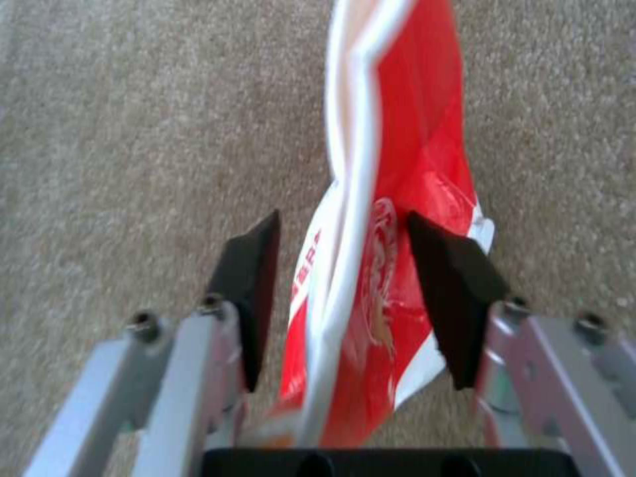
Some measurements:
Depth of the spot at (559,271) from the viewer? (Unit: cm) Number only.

13

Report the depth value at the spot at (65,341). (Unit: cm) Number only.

16

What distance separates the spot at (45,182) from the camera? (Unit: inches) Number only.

7

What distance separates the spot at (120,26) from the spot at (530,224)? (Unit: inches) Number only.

9

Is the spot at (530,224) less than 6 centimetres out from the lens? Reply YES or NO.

NO

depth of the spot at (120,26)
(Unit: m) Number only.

0.19

